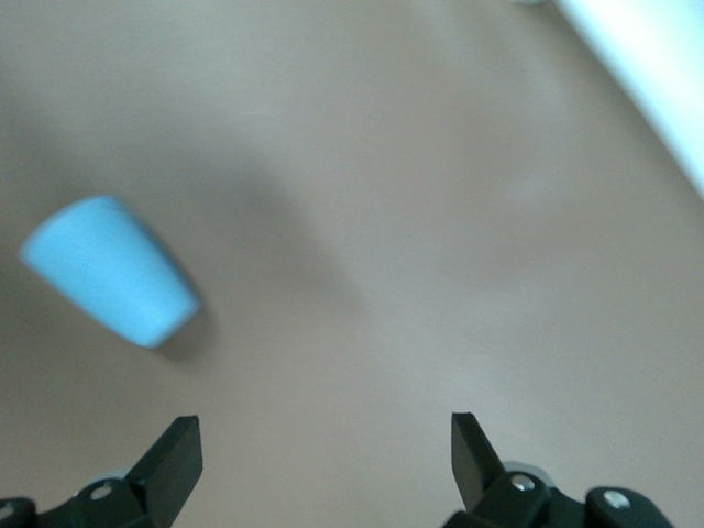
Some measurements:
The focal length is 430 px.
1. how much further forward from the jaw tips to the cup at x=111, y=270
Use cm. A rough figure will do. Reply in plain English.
Roughly 14 centimeters.
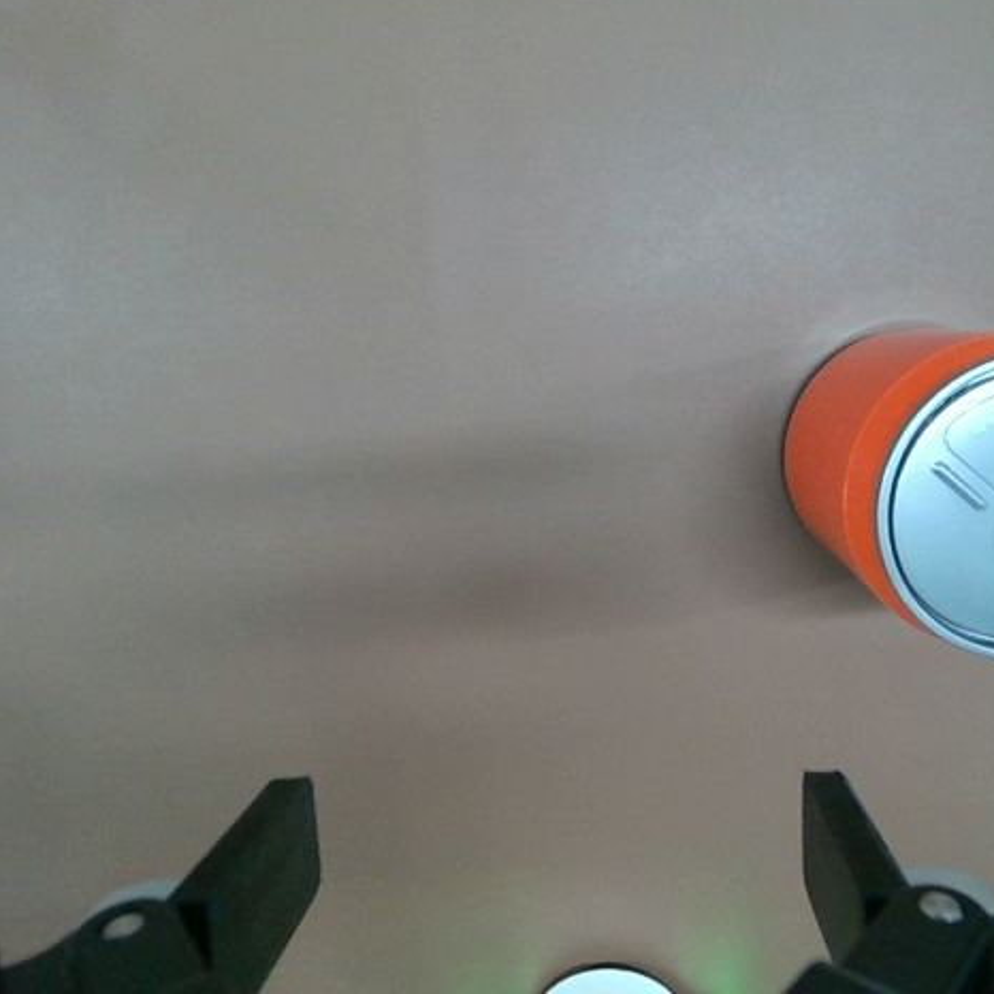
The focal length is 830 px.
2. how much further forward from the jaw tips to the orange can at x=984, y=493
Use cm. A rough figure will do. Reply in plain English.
Roughly 26 centimeters.
